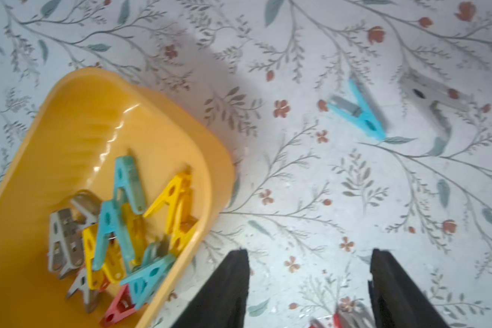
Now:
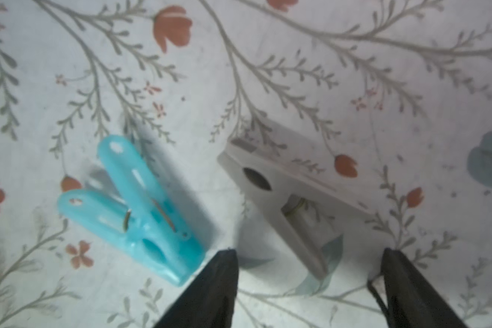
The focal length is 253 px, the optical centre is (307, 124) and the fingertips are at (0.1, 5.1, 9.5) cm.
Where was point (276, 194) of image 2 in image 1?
[427, 100]
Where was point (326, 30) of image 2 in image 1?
[445, 35]
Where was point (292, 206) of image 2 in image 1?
[434, 105]
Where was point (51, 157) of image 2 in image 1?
[314, 91]
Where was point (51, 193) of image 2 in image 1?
[312, 107]
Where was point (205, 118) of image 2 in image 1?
[388, 73]
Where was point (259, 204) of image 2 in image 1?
[418, 106]
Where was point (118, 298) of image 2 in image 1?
[338, 158]
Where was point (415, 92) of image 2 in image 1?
[485, 61]
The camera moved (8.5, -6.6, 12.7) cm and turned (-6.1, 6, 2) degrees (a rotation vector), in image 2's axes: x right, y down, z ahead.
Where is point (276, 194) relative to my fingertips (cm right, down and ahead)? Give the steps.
Same point in image 1: (427, 100)
Lens distortion: small, but non-square pixels can throw off triangulation
Estimated depth ≈ 8.6 cm
Right of the camera ≈ -1.1 cm
Down from the camera ≈ 2.2 cm
From the fingertips = (right, down, depth) − fingertips = (-1.1, 2.2, 8.6) − (0.1, 5.1, 9.5) = (-1.2, -2.9, -0.9) cm
Between the fingers? no
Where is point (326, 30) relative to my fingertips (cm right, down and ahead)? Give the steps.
Same point in image 1: (445, 35)
Lens distortion: small
With the camera's turn undone = (445, 35) rotated by (6.1, -6, -2) degrees = (414, 4)
Shift in x = 414 − 326 = 88 px
Pixels from centre = 414 − 307 = 107 px
Depth = (focal length × move right − pixels from centre × move ahead) / shift = (253 × 8.5 − 107 × 12.7) / 88 = (2150.5 − 1358.9) / 88 = 791.6 / 88 = 9.0 cm
Right of the camera ≈ 0.7 cm
Down from the camera ≈ -3.1 cm
From the fingertips = (right, down, depth) − fingertips = (0.7, -3.1, 9.0) − (0.1, 5.1, 9.5) = (0.6, -8.2, -0.5) cm
Between the fingers? no
